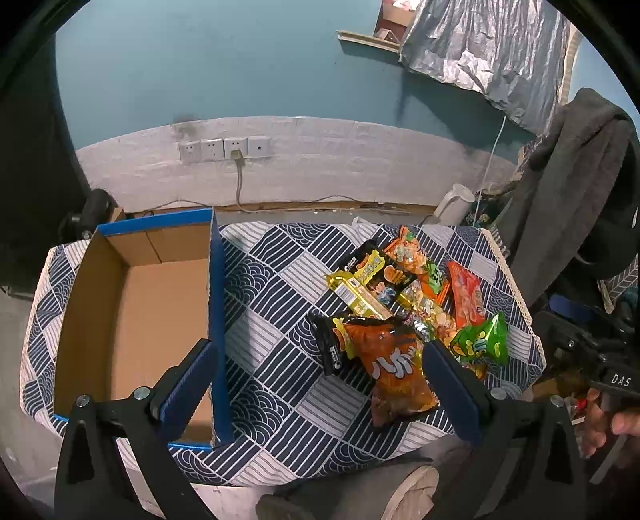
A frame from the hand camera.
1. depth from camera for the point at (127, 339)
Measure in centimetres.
29.4 centimetres
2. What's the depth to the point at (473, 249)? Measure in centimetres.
52.1 centimetres
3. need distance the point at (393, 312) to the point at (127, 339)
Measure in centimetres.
45.1 centimetres
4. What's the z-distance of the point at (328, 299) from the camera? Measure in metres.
0.395 metres
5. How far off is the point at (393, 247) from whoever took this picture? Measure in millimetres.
406 millimetres
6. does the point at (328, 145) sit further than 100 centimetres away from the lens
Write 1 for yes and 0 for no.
0
